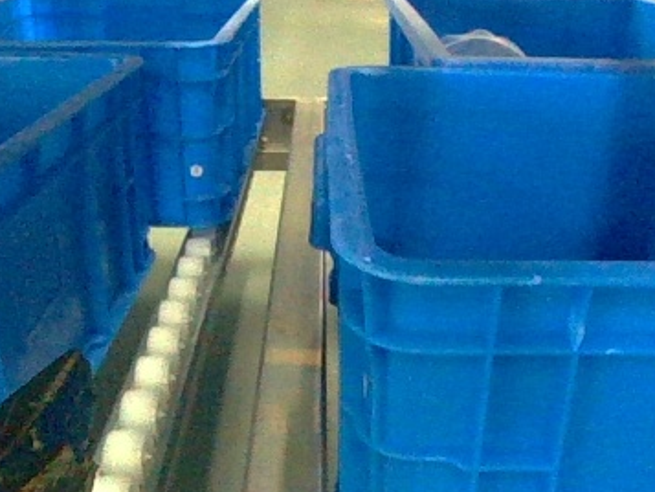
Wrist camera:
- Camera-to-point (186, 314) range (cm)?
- 54.5 cm or so.
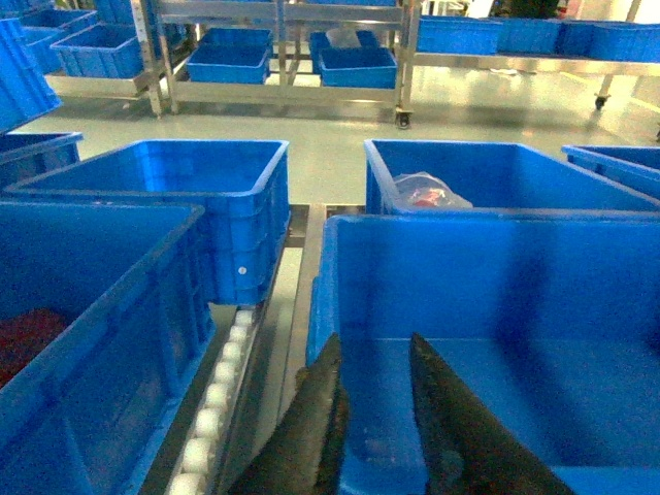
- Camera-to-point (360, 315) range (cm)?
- 49.5 cm or so.
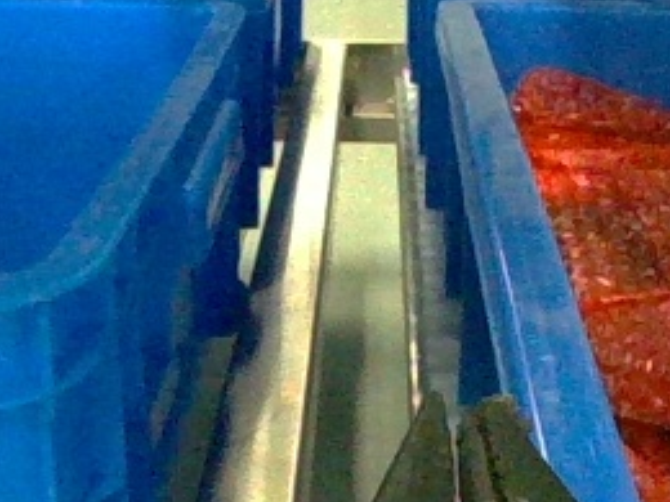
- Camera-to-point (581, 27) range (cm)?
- 53.7 cm or so.
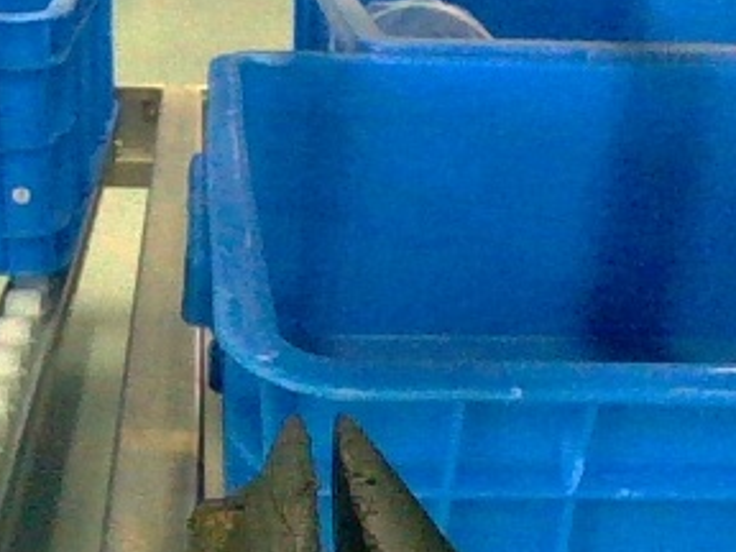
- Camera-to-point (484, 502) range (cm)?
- 23.6 cm or so.
